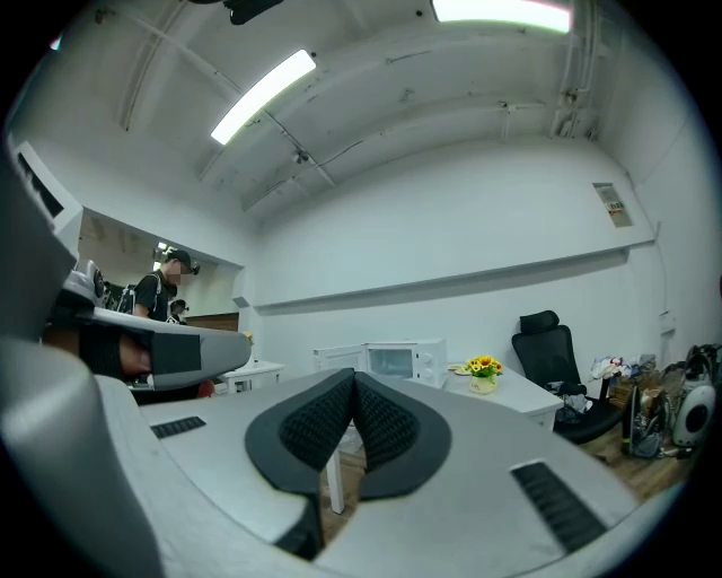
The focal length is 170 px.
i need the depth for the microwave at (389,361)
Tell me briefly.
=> Maybe 1.18 m.
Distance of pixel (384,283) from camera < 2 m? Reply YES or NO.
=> YES.
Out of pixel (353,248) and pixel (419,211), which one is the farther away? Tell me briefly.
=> Looks like pixel (353,248).
